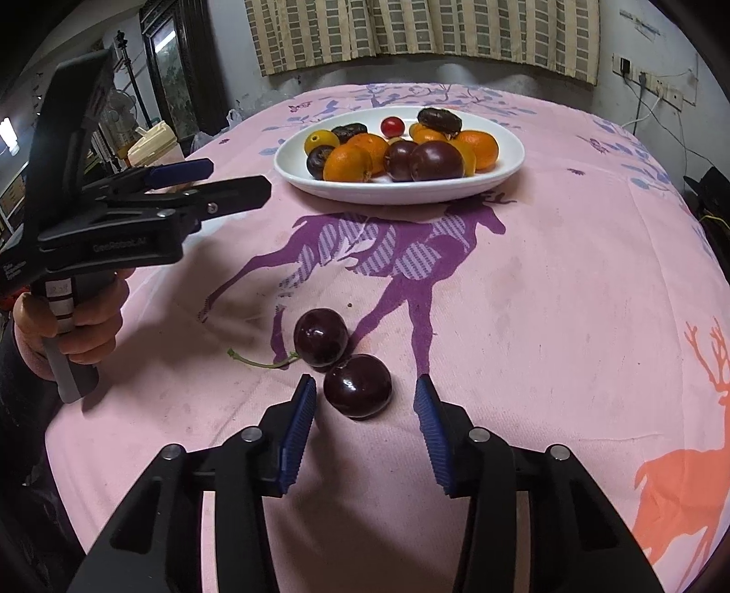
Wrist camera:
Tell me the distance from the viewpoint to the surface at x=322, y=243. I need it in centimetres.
19.9 cm
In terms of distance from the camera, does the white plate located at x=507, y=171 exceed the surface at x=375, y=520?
Yep
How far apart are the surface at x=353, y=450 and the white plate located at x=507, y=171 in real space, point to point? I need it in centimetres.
20.9 cm
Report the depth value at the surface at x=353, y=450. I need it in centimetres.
11.1 cm
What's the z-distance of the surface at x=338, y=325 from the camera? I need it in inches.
5.2 in
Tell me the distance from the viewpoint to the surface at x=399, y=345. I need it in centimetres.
14.3 cm
